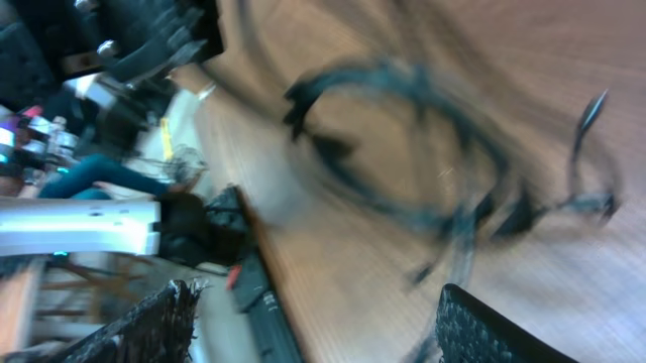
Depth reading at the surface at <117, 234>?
around 39.3 centimeters
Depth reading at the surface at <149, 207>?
around 42.4 centimeters
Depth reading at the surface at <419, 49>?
around 49.0 centimeters
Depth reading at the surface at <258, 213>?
around 57.7 centimeters
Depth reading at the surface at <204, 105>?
around 91.5 centimeters
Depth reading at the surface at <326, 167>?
around 51.5 centimeters
